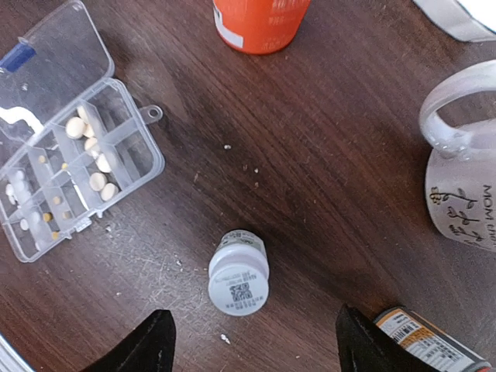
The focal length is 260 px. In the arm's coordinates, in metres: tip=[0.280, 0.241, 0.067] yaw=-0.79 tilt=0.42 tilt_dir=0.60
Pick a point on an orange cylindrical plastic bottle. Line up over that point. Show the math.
Orange cylindrical plastic bottle: at (253, 26)
Where the gripper would land: (253, 312)
Gap right in the picture ~ 0.003 m
Gap up in the picture ~ 0.134 m
Picture right, in the arm's axes = (cos(yaw), sin(yaw)) = (cos(-0.79), sin(-0.79)) = (0.704, -0.710)
Picture up, in the arm's axes = (-sin(yaw), cos(yaw)) = (0.710, 0.704)
Move = gap right * picture right + gap up * picture up = 0.003 * (0.704, -0.710) + 0.134 * (0.710, 0.704) = (0.097, 0.092) m
Target = tip + move = (0.280, 0.241) + (0.097, 0.092) = (0.377, 0.333) m
Length of the move = sqrt(0.097**2 + 0.092**2) = 0.134 m
Lined up before the move (within 0.02 m)? 0.134 >= 0.02, so no
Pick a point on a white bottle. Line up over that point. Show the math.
White bottle: at (238, 267)
Where the gripper would land: (253, 312)
Gap right in the picture ~ -0.006 m
Gap up in the picture ~ 0.020 m
Picture right, in the arm's axes = (cos(yaw), sin(yaw)) = (cos(-0.79), sin(-0.79)) = (0.704, -0.710)
Picture up, in the arm's axes = (-sin(yaw), cos(yaw)) = (0.710, 0.704)
Move = gap right * picture right + gap up * picture up = -0.006 * (0.704, -0.710) + 0.020 * (0.710, 0.704) = (0.010, 0.018) m
Target = tip + move = (0.280, 0.241) + (0.010, 0.018) = (0.290, 0.259) m
Length of the move = sqrt(0.010**2 + 0.018**2) = 0.021 m
Lined up before the move (within 0.02 m)? 0.021 >= 0.02, so no
